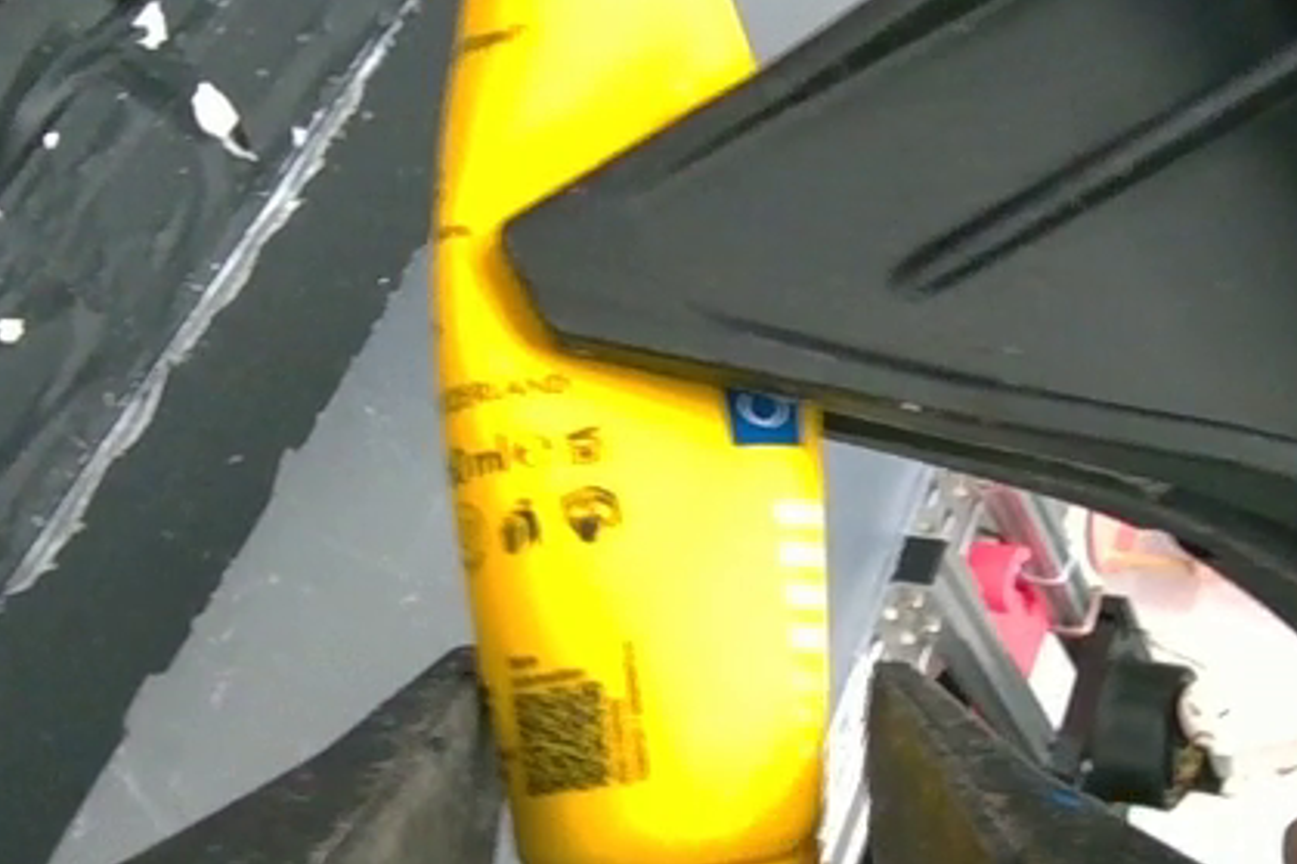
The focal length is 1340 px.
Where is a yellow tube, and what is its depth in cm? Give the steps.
Position in the image: (639, 478)
Edges: (449, 460), (811, 412)
Size in pixels = sqrt((811 - 449)^2 + (460 - 412)^2) = 365 px
Real size: about 3.5 cm
Depth = focal length * real size / size in pixels = 1340 * 3.5 / 365 = 12.8 cm
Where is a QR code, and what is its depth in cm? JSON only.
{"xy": [564, 741], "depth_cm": 12.1}
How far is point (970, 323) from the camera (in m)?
0.12
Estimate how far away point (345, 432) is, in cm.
44.5
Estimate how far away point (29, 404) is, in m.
0.36
